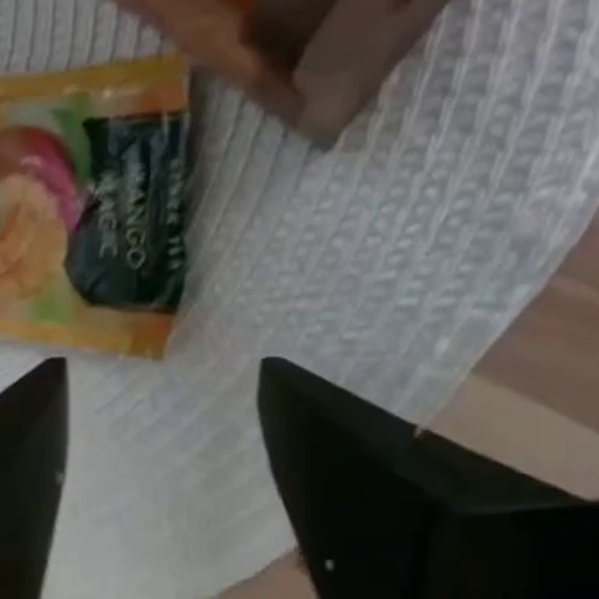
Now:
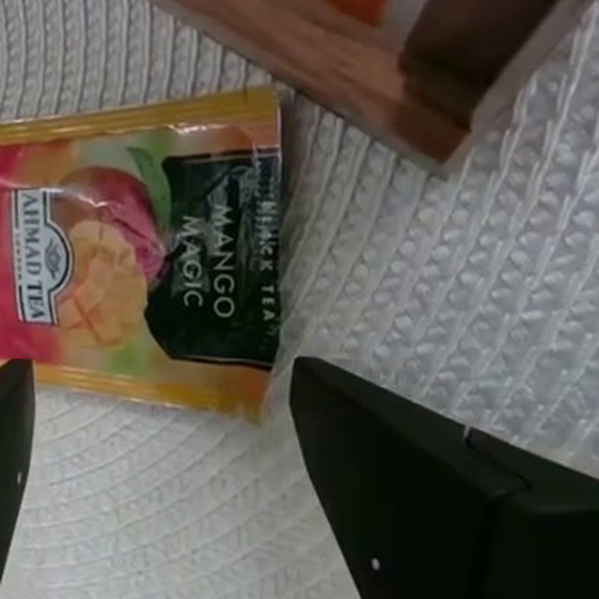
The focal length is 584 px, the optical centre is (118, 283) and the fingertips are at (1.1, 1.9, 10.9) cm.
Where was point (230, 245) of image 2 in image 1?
[141, 201]
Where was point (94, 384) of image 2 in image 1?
[16, 331]
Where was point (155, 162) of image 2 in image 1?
[76, 123]
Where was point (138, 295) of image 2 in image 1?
[59, 247]
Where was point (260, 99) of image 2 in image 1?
[171, 70]
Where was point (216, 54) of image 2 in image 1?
[133, 26]
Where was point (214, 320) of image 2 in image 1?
[126, 270]
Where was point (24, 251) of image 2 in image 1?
out of view
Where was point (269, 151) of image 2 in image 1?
[178, 115]
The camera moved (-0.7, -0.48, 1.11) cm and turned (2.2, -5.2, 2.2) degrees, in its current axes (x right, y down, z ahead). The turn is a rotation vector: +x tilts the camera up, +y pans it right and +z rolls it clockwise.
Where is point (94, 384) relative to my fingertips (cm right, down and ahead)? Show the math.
Match in image 1: (16, 331)
Lens distortion: small
Corrected for the turn = (16, 331) rotated by (-2.2, 5.2, -2.2) degrees = (72, 356)
Shift in y = 356 − 384 = -28 px
Pixels from centre = 356 − 283 = 73 px
Depth = (focal length × move down − pixels from centre × move ahead) / shift = (584 × (-0.48) − 73 × 1.11) / (-28) = (-280.32 − 81.03) / (-28) = -361.35 / (-28) = 12.9 cm
Right of the camera = (x − centre x) × depth / focal length = (94 − 118) × 12.9 / 584 = -0.5 cm
Down from the camera = (y − centre y) × depth / focal length = (384 − 283) × 12.9 / 584 = 2.2 cm
From the fingertips = (right, down, depth) − fingertips = (-0.5, 2.2, 12.9) − (1.1, 1.9, 10.9) = (-1.6, 0.3, 2.0) cm
Between the fingers? no
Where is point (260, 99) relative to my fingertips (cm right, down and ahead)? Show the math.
Match in image 1: (171, 70)
Lens distortion: small
Corrected for the turn = (171, 70) rotated by (-2.2, 5.2, -2.2) degrees = (216, 90)
Shift in x = 216 − 260 = -44 px
Pixels from centre = 216 − 118 = 98 px
Depth = (focal length × move right − pixels from centre × move ahead) / shift = (584 × (-0.7) − 98 × 1.11) / (-44) = (-408.8 − 108.78) / (-44) = -517.58 / (-44) = 11.8 cm
Right of the camera = (x − centre x) × depth / focal length = (260 − 118) × 11.8 / 584 = 2.9 cm
Down from the camera = (y − centre y) × depth / focal length = (99 − 283) × 11.8 / 584 = -3.7 cm
From the fingertips = (right, down, depth) − fingertips = (2.9, -3.7, 11.8) − (1.1, 1.9, 10.9) = (1.8, -5.6, 0.9) cm
Between the fingers? no
